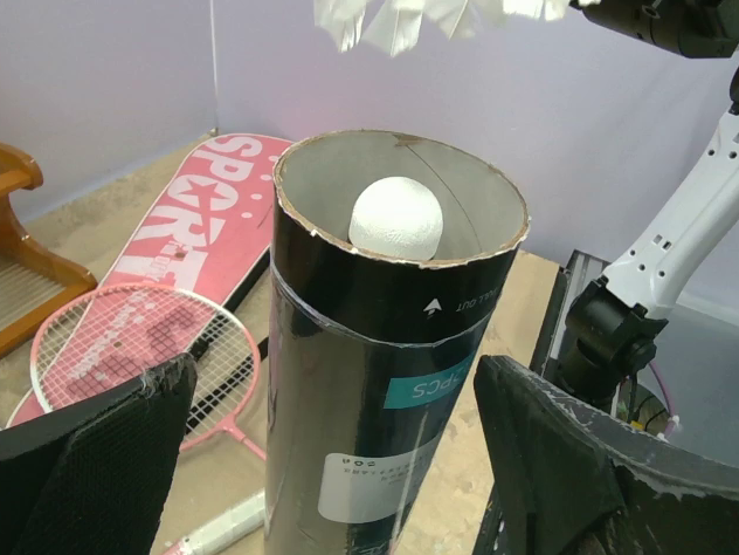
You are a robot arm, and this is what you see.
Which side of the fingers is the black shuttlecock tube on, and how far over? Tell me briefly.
0.9 cm right, roughly.

